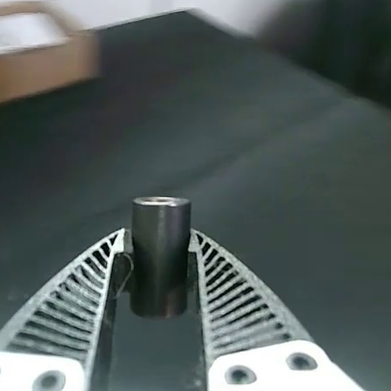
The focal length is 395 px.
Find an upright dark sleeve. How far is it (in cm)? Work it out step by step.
Location: (161, 270)
Endpoints: (133, 255), (187, 258)
Size in the image = sqrt((187 - 133)^2 + (258 - 255)^2) = 54 px
Real size ≈ 1.7 cm
Depth = focal length * real size / size in the image = 395 * 1.7 / 54 = 12.4 cm
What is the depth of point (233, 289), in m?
0.101
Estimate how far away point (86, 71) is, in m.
0.433
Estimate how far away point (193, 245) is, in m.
0.125
